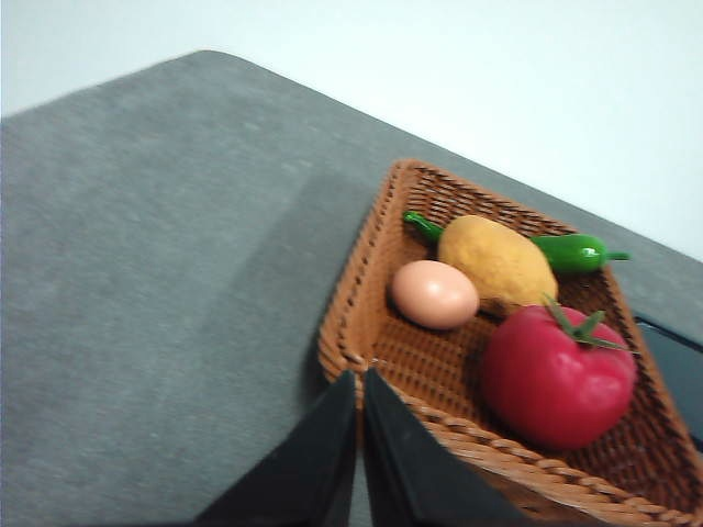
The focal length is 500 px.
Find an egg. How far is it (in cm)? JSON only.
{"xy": [434, 293], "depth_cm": 31.1}
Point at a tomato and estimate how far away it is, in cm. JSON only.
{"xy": [556, 376], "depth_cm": 24.5}
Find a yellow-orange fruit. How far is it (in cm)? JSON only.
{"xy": [498, 264], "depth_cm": 34.2}
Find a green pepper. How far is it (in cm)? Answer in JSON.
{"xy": [570, 254], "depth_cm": 39.2}
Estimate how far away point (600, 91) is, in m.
0.65
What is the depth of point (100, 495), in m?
0.19
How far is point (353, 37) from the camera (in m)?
0.65
